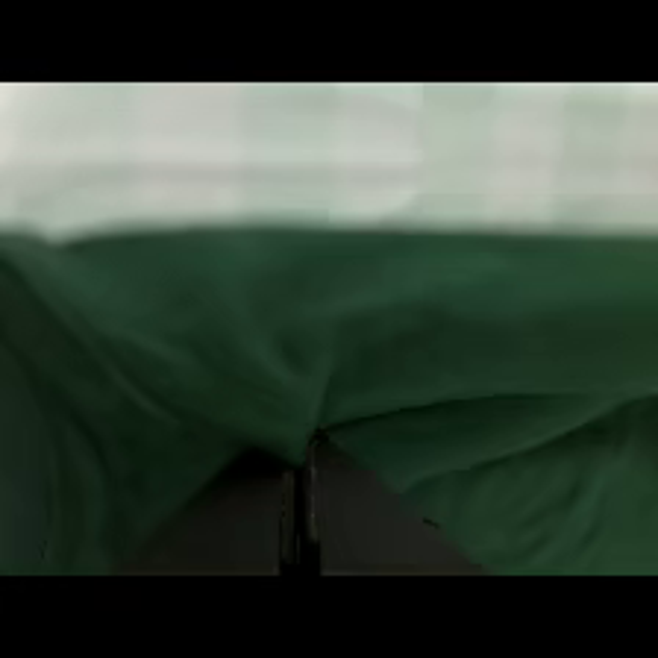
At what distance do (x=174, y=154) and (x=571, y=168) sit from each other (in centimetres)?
19.4

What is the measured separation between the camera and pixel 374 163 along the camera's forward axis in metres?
0.293

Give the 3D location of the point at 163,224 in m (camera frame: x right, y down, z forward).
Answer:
(-0.053, -0.043, 0.260)

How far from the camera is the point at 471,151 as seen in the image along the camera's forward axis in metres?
0.312

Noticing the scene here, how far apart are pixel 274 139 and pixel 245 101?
1.8 cm

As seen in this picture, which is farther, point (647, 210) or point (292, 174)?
point (647, 210)

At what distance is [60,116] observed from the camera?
23.7cm

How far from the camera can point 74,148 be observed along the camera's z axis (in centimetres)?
24.2

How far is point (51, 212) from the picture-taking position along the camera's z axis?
0.244 m

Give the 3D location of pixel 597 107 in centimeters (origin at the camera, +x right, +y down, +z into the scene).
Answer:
(13.8, -11.1, 33.6)

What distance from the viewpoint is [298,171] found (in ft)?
0.916

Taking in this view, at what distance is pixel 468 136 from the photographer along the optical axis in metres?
0.309

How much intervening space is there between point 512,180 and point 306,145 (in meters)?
0.106

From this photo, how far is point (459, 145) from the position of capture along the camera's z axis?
0.308m

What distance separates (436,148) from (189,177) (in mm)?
110

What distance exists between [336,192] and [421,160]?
4.3cm

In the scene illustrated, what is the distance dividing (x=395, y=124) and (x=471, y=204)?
5.4 centimetres

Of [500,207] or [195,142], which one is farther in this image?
[500,207]

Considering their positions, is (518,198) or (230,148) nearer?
(230,148)

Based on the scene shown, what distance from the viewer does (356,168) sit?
0.951 feet

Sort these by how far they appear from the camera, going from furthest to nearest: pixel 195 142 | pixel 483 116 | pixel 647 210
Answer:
pixel 647 210 → pixel 483 116 → pixel 195 142

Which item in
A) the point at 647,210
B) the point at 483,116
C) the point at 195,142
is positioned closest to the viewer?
the point at 195,142

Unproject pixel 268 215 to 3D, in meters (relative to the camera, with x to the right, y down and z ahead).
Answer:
(-0.015, -0.049, 0.278)
